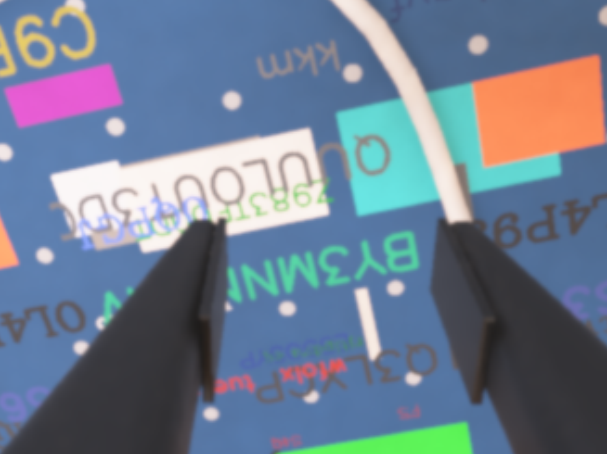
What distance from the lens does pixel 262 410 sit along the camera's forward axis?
21.9 cm

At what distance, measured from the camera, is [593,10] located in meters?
0.170

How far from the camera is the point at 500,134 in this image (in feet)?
0.600

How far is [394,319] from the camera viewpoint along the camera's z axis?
0.674 ft

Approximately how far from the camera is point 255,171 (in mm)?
187

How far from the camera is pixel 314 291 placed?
0.662 ft
